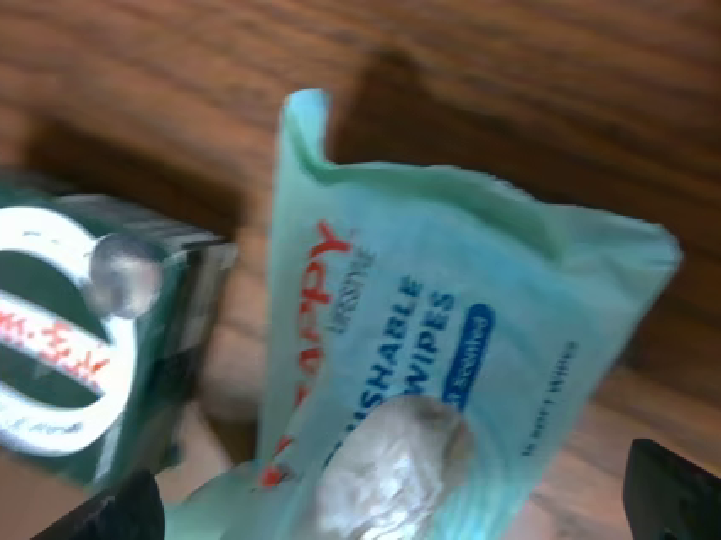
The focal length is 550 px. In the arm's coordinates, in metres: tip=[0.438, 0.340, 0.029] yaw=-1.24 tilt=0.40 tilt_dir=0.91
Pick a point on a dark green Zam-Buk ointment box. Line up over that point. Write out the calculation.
Dark green Zam-Buk ointment box: at (73, 284)
Spot straight below the gripper: (374, 502)
Gap right in the picture ~ -0.067 m
Gap up in the picture ~ 0.036 m
Picture right, in the arm's axes = (cos(yaw), sin(yaw)) = (cos(-1.24), sin(-1.24)) = (0.325, -0.946)
Picture up, in the arm's axes = (-sin(yaw), cos(yaw)) = (0.946, 0.325)
Move = gap right * picture right + gap up * picture up = -0.067 * (0.325, -0.946) + 0.036 * (0.946, 0.325) = (0.012, 0.075) m
Target = tip + move = (0.438, 0.340) + (0.012, 0.075) = (0.450, 0.415) m
Length of the move = sqrt(0.012**2 + 0.075**2) = 0.076 m
Lined up before the move (within 0.02 m)? 0.076 >= 0.02, so no
